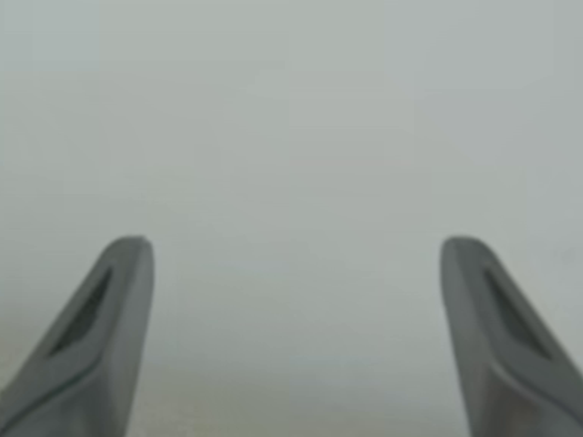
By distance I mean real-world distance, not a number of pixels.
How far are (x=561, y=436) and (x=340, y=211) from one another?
50.8 cm

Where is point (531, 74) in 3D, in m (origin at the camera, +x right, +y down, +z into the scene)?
(0.170, -0.103, 0.516)

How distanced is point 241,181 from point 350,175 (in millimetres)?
90

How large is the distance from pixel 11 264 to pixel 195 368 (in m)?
0.195

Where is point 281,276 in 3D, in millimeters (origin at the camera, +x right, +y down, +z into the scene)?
(-9, 48, 612)

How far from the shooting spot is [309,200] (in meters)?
0.584

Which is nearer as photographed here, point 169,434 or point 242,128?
point 169,434

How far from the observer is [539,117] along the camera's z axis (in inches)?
20.66

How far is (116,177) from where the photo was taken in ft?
2.010

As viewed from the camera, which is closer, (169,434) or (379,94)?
(169,434)

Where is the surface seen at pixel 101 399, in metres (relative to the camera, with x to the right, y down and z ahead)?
(-0.022, 0.021, 0.083)

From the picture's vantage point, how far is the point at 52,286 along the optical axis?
66.1cm

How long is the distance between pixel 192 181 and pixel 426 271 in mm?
205

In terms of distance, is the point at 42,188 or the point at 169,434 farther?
the point at 42,188

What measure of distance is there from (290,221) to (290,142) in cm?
6.6

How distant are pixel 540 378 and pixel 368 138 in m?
0.485

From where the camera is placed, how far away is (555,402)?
0.077 metres

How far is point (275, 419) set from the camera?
43.5 centimetres

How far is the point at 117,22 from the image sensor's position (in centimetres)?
56.9

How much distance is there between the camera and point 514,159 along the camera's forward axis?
0.539 metres

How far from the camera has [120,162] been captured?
0.608 metres
